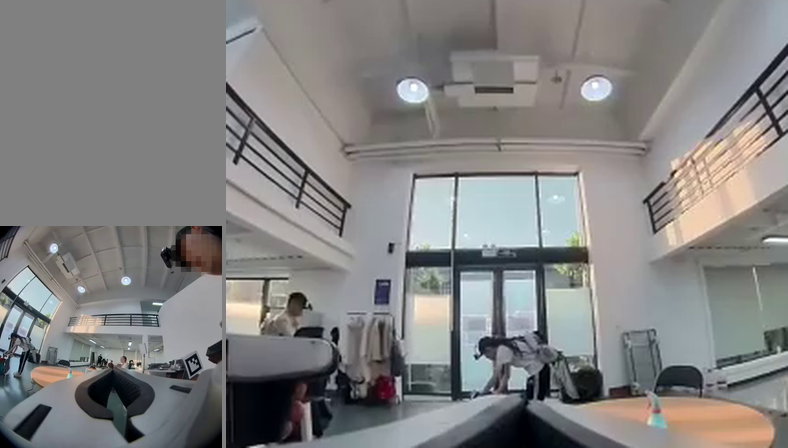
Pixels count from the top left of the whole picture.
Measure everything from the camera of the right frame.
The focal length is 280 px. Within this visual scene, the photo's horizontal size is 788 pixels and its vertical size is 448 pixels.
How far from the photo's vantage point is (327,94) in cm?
424.0

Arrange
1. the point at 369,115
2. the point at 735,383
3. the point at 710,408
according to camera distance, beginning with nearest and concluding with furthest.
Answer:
the point at 710,408
the point at 735,383
the point at 369,115

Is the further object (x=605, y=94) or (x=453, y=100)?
(x=453, y=100)

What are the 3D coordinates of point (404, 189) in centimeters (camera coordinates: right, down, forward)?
(-196.3, -69.2, 523.0)

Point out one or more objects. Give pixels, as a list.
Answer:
- bottle (657, 416)

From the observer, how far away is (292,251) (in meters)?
3.839

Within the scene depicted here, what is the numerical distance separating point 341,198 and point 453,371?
3.689m

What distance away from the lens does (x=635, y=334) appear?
4082 mm

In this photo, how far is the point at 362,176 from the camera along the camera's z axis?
5295 millimetres

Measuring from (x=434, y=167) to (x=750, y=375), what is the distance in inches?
301.56

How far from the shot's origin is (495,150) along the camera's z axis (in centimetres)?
531.9

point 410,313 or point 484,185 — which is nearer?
point 410,313

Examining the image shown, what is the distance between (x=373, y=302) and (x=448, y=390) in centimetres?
197.0

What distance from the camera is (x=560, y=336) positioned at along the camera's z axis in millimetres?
4399

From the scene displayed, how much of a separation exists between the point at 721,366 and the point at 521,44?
6.912m

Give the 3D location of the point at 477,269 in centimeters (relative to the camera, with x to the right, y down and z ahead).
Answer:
(-52.7, 80.6, 485.1)

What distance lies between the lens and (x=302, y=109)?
375.3cm

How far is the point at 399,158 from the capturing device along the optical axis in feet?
17.290
